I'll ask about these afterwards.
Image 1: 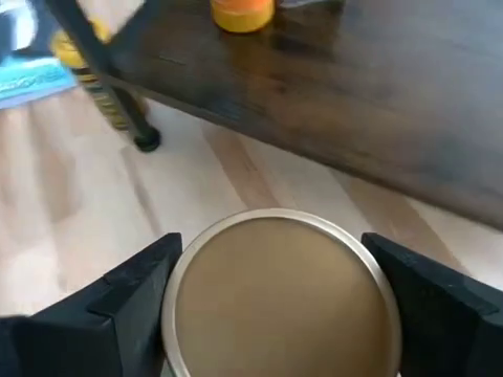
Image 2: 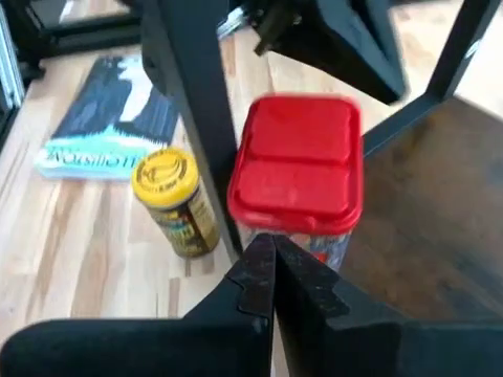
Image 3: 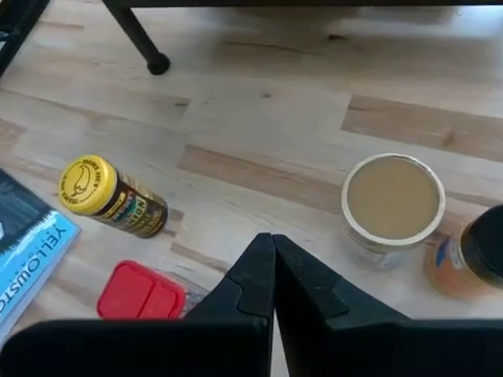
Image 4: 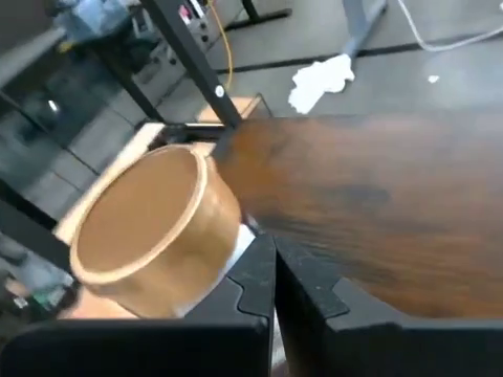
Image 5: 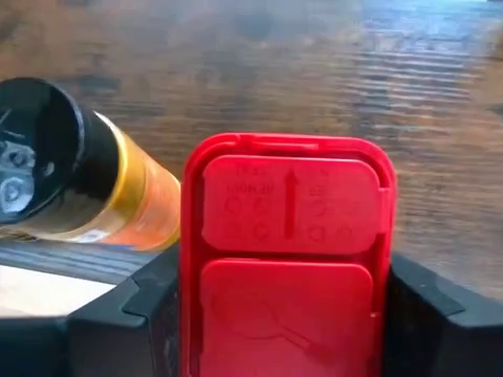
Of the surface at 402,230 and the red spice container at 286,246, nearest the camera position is the red spice container at 286,246.
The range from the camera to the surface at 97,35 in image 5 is 233 mm.
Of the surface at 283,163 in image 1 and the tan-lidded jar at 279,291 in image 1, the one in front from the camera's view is the tan-lidded jar at 279,291 in image 1.
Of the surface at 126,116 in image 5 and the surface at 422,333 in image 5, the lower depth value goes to the surface at 422,333 in image 5.
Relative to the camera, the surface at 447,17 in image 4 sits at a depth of 1831 mm.
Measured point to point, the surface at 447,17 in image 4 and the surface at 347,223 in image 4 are 2118 mm apart.
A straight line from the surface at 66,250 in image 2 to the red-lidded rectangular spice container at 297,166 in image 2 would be 300 mm long.
